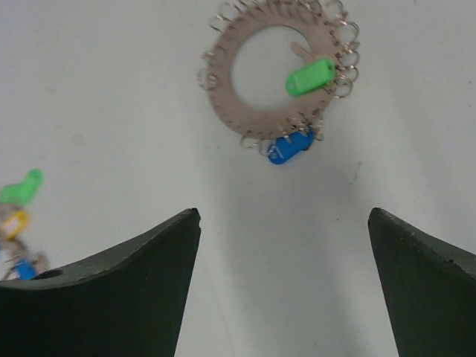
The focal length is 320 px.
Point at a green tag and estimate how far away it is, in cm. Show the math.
Pixel: (310, 77)
Opposite edges: (285, 88), (334, 67)
Apparent size = sqrt((334 - 285)^2 + (88 - 67)^2) = 53 px
Physical size ≈ 4.9 cm
Depth = focal length * physical size / apparent size = 320 * 4.9 / 53 = 29.6 cm
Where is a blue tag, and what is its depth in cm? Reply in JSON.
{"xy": [291, 146], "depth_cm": 29.4}
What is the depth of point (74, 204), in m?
0.376
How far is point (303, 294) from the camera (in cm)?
28.8
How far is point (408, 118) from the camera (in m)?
0.269
